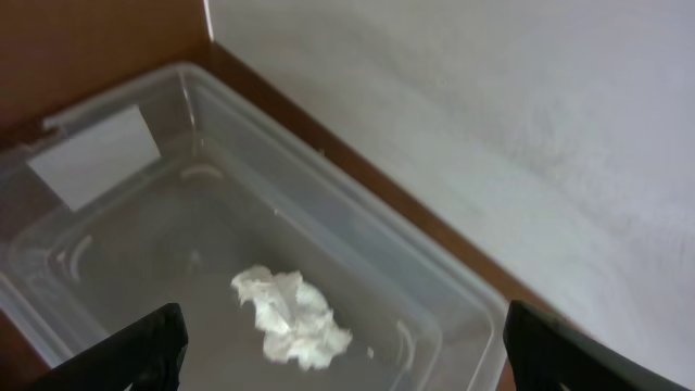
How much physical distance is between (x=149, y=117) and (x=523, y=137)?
0.30 m

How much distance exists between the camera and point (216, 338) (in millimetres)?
276

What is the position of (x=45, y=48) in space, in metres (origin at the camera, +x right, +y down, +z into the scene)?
(-0.292, -0.143, 0.337)

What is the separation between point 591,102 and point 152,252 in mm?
349

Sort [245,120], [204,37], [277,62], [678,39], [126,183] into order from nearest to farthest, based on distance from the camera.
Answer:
[678,39] → [245,120] → [126,183] → [277,62] → [204,37]

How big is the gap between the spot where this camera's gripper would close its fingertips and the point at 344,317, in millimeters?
218

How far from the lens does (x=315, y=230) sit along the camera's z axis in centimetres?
33.4

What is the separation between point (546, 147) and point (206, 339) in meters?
0.30

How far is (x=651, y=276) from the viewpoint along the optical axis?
10.29 inches

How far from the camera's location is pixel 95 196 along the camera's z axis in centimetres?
29.7

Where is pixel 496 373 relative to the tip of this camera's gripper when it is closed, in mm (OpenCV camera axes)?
(87, 69, 108)

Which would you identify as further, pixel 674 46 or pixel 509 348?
pixel 674 46

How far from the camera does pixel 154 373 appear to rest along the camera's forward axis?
8.1 centimetres

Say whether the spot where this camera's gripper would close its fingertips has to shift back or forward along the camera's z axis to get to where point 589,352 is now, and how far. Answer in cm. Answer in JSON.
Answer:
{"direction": "back", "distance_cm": 3.0}

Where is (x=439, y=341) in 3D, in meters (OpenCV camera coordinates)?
(0.079, 0.126, 0.305)

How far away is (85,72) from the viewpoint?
0.38 meters

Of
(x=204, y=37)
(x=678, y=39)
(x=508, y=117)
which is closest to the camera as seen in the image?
(x=678, y=39)

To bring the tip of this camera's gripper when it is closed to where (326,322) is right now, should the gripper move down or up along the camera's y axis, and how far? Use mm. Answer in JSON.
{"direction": "down", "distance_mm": 68}

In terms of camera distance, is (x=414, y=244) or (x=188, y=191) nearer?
(x=414, y=244)

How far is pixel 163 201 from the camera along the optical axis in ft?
1.08

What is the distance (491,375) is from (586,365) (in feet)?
0.53

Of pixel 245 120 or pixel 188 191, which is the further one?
pixel 188 191

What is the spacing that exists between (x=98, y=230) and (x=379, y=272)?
9.80 inches

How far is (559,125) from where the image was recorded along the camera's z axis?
0.792 ft

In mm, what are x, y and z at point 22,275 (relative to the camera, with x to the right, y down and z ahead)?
(-256, 62, 274)

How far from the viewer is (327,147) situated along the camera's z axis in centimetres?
41.2

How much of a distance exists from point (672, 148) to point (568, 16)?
0.327ft
